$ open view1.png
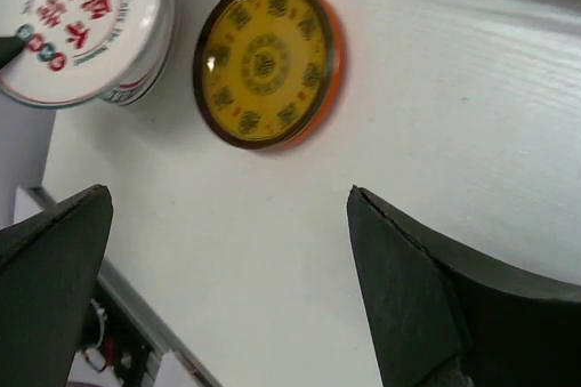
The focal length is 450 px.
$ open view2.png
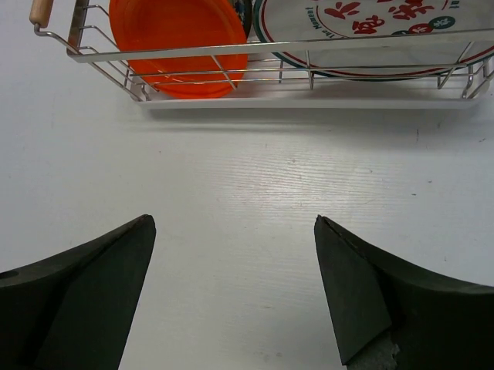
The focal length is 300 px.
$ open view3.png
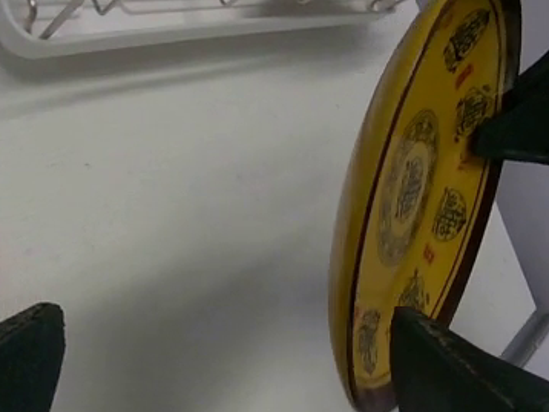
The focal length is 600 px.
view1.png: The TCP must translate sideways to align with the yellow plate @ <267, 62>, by 2.2 centimetres to the right.
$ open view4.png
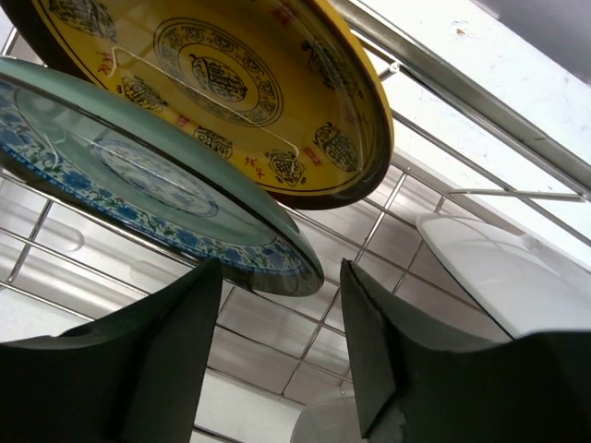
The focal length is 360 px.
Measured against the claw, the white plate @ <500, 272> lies right.
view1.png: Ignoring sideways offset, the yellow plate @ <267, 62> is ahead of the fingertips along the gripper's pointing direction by 23.2 centimetres.
